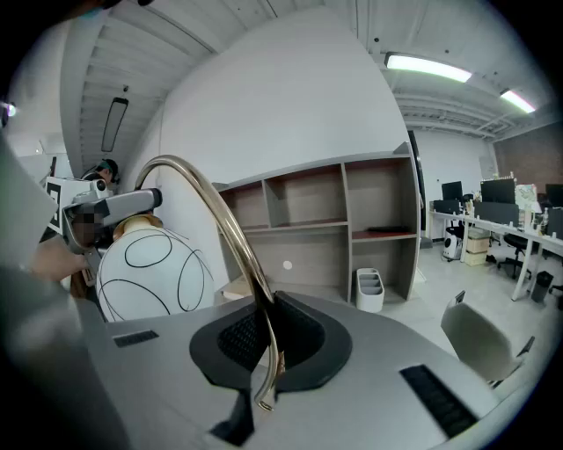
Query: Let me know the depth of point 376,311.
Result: 0.383 metres
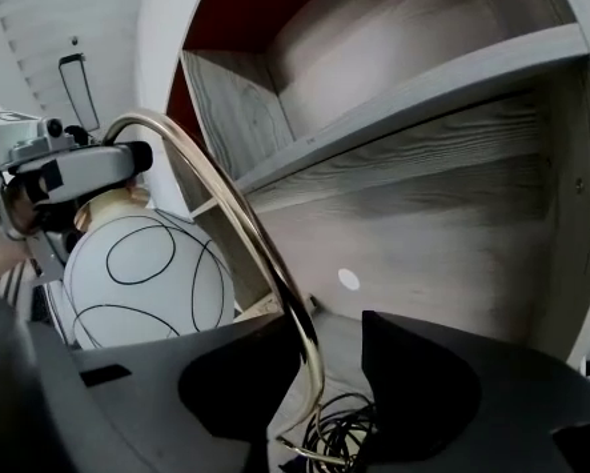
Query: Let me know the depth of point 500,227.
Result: 0.136 metres
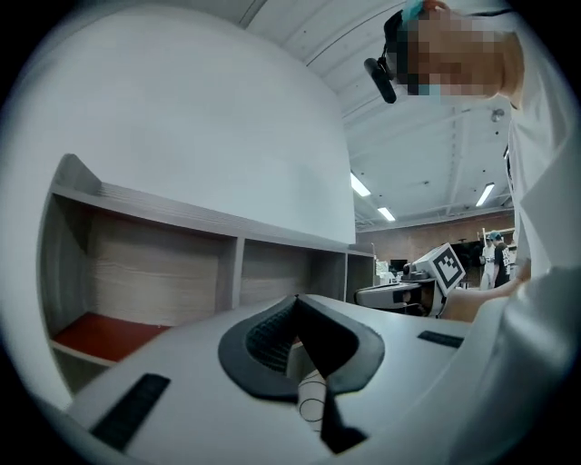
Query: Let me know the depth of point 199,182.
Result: 0.260 metres
